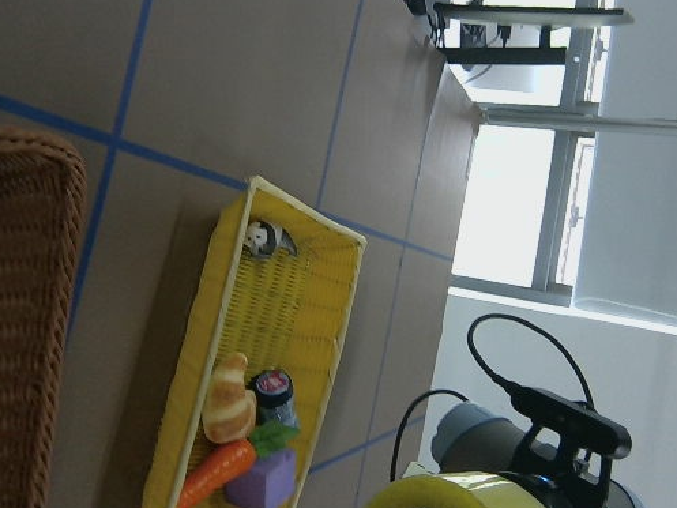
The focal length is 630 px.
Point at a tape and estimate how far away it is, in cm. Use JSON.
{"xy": [465, 499], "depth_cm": 29.2}
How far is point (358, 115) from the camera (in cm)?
97.0
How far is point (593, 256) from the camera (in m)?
2.489
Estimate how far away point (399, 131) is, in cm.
112.9
